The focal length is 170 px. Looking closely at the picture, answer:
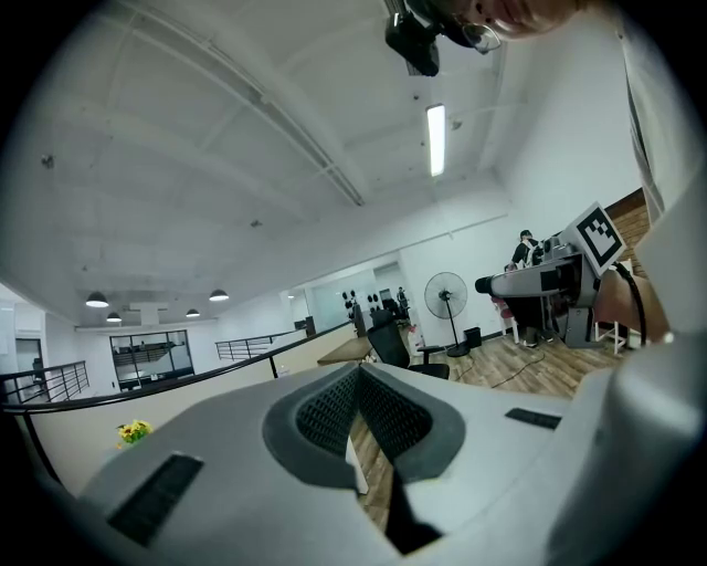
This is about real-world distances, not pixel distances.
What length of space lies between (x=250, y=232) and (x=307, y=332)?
9.506 feet

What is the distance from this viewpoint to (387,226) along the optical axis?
3323 millimetres

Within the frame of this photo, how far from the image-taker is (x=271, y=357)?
1347 millimetres

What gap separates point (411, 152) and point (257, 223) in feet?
9.464

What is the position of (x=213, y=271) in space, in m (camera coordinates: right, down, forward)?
(-4.581, -0.289, 4.423)

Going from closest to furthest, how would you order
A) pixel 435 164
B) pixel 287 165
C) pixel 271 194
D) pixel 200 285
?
pixel 435 164 < pixel 287 165 < pixel 271 194 < pixel 200 285

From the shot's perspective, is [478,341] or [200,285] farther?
[200,285]

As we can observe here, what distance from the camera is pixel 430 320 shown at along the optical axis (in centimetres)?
300.4

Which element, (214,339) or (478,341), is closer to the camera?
(478,341)

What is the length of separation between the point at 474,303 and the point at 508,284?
324.5 cm

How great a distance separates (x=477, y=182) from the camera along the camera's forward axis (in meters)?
2.621

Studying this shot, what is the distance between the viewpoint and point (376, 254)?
3.399 meters

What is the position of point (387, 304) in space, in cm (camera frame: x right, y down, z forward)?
(112.3, 86.4, 582.8)

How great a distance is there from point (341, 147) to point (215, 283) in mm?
6069

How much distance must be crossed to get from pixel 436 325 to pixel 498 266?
5.258 ft

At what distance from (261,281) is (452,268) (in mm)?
4981

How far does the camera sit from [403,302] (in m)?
5.676

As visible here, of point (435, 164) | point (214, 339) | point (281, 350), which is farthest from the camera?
point (214, 339)

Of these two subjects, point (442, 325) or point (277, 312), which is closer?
point (442, 325)

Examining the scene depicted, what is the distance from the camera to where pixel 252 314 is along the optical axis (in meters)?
5.111

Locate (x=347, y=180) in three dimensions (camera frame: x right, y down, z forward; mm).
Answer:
(-147, -1775, 2703)

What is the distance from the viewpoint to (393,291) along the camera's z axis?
5.745m

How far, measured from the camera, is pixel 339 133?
73.05 inches
